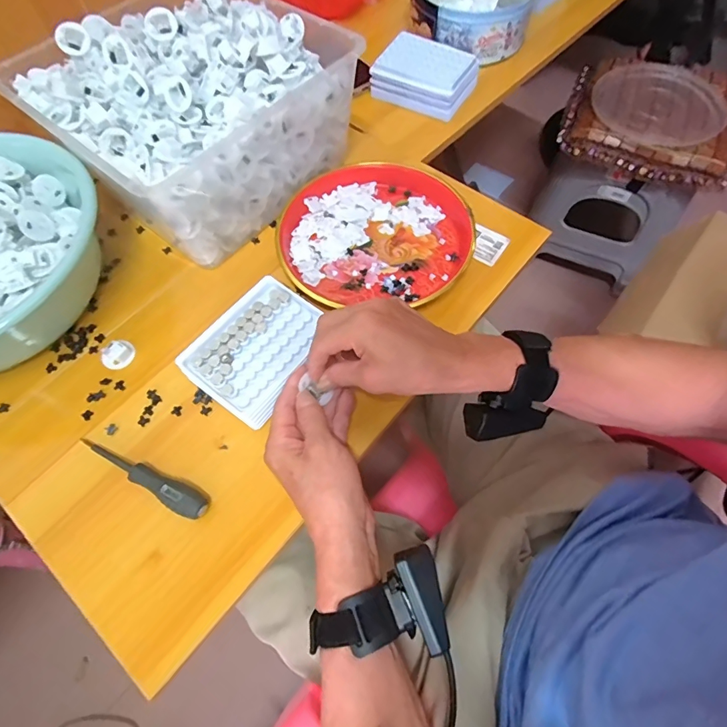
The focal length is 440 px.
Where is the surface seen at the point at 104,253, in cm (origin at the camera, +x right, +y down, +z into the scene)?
(-30.3, -12.9, 51.3)

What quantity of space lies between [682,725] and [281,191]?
21.36 inches

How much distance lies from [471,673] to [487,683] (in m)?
0.013

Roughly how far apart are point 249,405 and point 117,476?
134 mm

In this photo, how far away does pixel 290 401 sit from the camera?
37.7 cm

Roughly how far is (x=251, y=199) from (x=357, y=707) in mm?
460

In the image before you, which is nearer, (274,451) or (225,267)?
(274,451)

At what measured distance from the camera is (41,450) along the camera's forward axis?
0.407m

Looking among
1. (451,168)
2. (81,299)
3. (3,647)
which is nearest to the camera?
(81,299)

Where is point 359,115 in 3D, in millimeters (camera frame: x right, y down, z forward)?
(-6, -351, 620)

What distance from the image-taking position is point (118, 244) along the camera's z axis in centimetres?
52.0

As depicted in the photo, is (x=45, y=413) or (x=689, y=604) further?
(x=45, y=413)

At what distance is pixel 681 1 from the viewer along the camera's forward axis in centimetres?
122.2

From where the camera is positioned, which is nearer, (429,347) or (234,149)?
(429,347)

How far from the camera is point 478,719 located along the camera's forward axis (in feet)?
1.100

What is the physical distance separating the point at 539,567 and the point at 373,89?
626mm

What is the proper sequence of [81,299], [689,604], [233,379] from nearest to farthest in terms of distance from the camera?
[689,604] < [233,379] < [81,299]

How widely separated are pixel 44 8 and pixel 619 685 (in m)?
0.971

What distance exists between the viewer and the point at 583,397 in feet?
1.191

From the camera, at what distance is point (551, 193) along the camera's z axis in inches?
35.65

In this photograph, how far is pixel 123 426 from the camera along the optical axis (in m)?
0.421

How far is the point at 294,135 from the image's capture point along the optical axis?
463 millimetres

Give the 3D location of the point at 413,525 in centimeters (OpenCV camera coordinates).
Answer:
(5.9, 19.1, 51.5)
